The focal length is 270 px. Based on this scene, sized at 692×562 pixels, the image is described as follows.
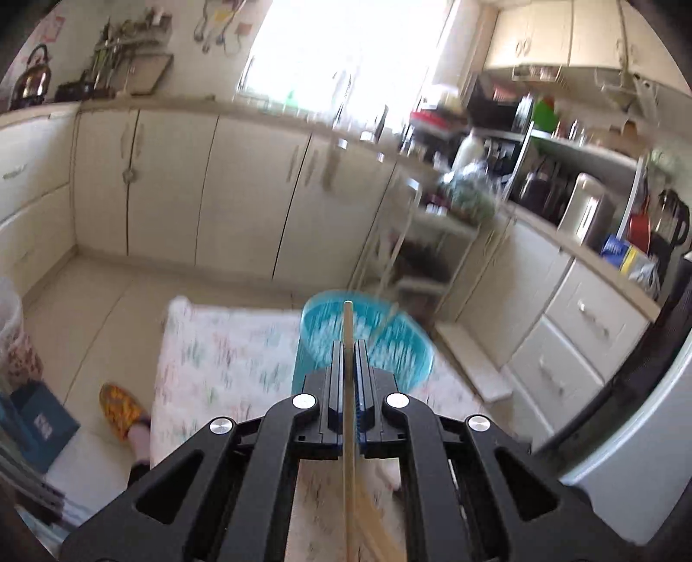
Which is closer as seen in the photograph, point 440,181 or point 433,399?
point 433,399

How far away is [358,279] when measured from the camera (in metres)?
1.257

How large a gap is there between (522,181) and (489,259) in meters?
0.454

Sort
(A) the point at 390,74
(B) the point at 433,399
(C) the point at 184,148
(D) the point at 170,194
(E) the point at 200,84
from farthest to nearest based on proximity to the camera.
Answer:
1. (A) the point at 390,74
2. (E) the point at 200,84
3. (D) the point at 170,194
4. (C) the point at 184,148
5. (B) the point at 433,399

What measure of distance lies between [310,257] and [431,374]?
84.5cm

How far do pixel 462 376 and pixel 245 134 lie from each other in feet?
3.803

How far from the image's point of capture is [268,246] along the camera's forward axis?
111.6cm

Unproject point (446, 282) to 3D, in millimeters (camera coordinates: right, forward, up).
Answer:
(464, 1142, -6)

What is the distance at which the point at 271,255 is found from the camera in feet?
3.745

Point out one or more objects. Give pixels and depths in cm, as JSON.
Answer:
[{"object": "table", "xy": [207, 346], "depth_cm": 34.3}, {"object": "blue basket", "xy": [402, 350], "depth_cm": 27.9}]

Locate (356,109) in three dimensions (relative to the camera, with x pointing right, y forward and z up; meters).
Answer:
(0.074, 1.373, 1.035)

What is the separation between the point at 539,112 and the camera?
0.874 metres

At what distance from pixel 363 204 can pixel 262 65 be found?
1058 mm

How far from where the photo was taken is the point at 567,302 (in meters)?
0.604

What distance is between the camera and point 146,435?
420mm

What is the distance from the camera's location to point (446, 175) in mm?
976

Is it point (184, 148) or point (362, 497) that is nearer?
point (362, 497)

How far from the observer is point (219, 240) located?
41.07 inches
